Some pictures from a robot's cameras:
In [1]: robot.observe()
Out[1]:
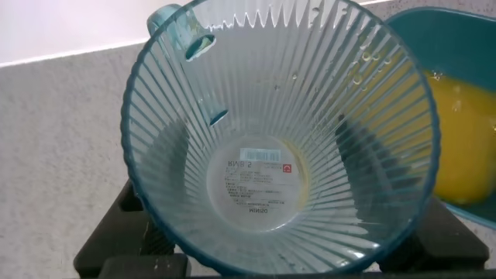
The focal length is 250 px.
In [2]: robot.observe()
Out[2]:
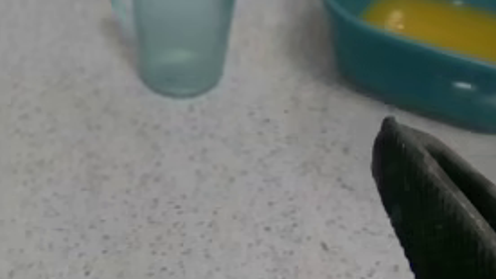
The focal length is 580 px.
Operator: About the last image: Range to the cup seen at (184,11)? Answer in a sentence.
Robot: Its depth is about 42.0 cm.
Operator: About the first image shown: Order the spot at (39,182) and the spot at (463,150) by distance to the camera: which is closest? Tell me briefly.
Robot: The spot at (463,150), I think.
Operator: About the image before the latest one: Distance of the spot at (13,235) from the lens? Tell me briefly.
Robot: 35.4 cm, roughly.
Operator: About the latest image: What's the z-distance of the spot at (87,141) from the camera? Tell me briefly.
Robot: Roughly 44.0 cm.
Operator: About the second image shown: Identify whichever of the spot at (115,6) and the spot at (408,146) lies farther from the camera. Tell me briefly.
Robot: Farther: the spot at (115,6)
